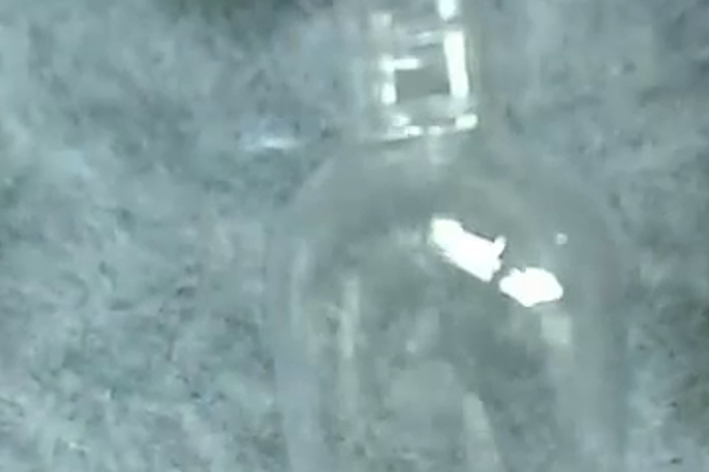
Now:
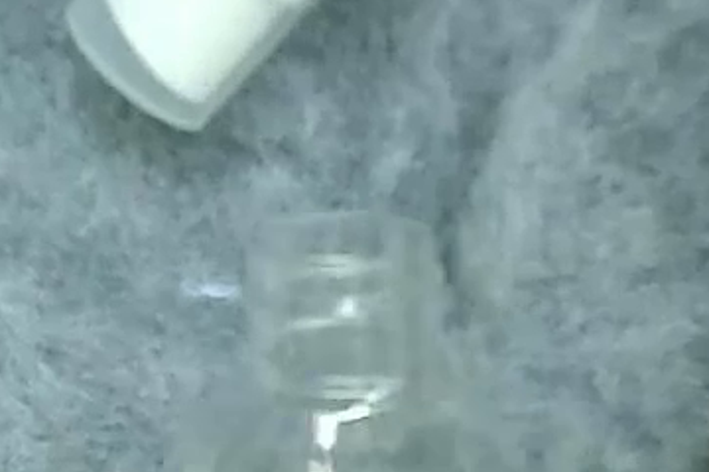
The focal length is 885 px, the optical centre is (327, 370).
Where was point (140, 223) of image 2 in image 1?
[203, 81]
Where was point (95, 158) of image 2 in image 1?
[161, 20]
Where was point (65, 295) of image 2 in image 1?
[137, 162]
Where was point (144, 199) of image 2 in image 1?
[206, 59]
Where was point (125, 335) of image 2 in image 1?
[191, 194]
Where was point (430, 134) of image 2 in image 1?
out of view
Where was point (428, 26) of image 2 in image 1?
out of view
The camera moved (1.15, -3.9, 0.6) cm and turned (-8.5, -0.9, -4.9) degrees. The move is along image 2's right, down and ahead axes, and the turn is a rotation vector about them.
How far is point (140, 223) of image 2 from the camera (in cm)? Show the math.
In image 1: (203, 81)
Lens distortion: small
Corrected for the turn = (203, 81) rotated by (8.5, 0.9, 4.9) degrees = (242, -82)
Disparity in y = -82 − 223 = -305 px
Pixels from centre = -82 − 370 = -452 px
Depth = (focal length × move down − pixels from centre × move ahead) / disparity = (885 × (-3.9) − (-452) × 0.6) / (-305) = (-3451.5 − (-271.2)) / (-305) = -3180.3 / (-305) = 10.4 cm
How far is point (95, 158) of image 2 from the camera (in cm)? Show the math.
In image 1: (161, 20)
Lens distortion: small
Corrected for the turn = (161, 20) rotated by (8.5, 0.9, 4.9) degrees = (202, -155)
Disparity in y = -155 − 158 = -313 px
Pixels from centre = -155 − 370 = -525 px
Depth = (focal length × move down − pixels from centre × move ahead) / disparity = (885 × (-3.9) − (-525) × 0.6) / (-313) = (-3451.5 − (-315)) / (-313) = -3136.5 / (-313) = 10.0 cm
